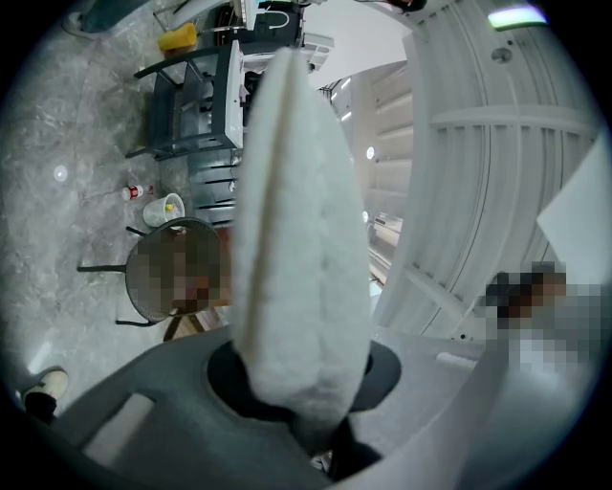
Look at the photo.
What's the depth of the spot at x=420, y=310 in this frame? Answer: 1579mm.
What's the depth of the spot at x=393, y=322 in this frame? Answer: 2093mm.
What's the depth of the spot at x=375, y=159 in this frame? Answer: 5678mm.
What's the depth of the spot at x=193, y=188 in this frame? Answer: 1085mm.
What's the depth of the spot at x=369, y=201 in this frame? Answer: 6168mm.
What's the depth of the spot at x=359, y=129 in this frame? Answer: 5259mm.
